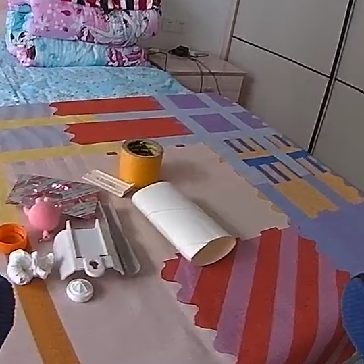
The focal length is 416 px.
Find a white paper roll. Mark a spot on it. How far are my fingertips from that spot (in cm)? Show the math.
Where the fingertips would meet: pixel (178, 272), depth ≈ 13.1 cm
White paper roll: pixel (185, 223), depth ≈ 37.8 cm
Forward = object depth - fingertip depth = 37.8 - 13.1 = 24.7 cm
Right of the fingertips ≈ 0.6 cm
Down from the fingertips ≈ 1.9 cm
Straight-line distance = sqrt(forward^2 + right^2 + down^2) = sqrt(24.7^2 + 0.6^2 + 1.9^2) = 24.8 cm
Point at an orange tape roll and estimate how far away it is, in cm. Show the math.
Pixel: (141, 162)
Edges: (118, 161), (162, 165)
Apparent size = sqrt((162 - 118)^2 + (165 - 161)^2) = 44 px
Physical size ≈ 4.9 cm
Depth = focal length * physical size / apparent size = 416 * 4.9 / 44 = 46.3 cm
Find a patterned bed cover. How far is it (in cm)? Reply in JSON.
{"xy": [100, 351], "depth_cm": 27.4}
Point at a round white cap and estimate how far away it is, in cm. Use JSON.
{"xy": [82, 290], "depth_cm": 31.3}
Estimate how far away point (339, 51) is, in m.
1.960
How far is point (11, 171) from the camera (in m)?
0.444
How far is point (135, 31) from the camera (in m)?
1.786
